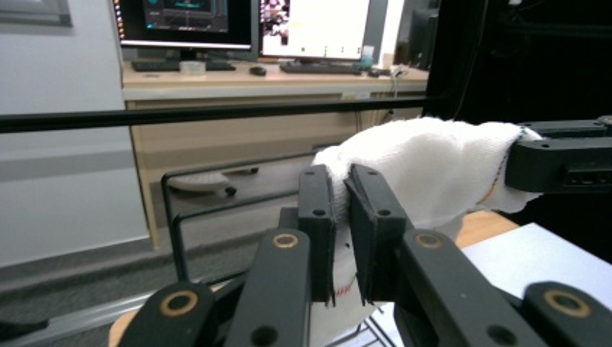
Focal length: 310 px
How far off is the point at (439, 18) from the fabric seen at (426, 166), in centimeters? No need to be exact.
145

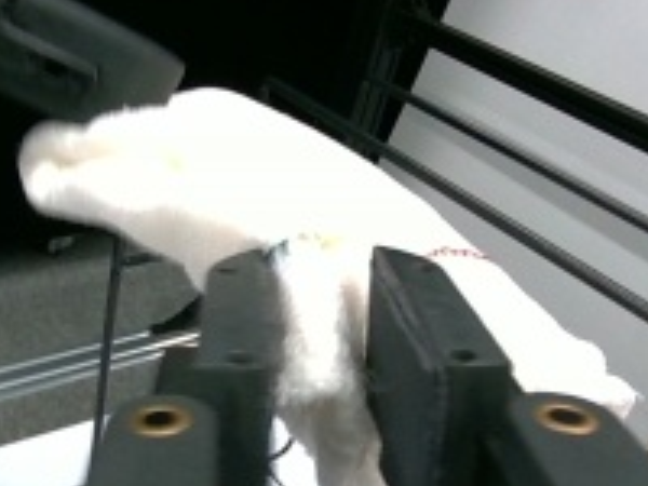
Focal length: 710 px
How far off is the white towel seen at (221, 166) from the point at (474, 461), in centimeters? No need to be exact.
9

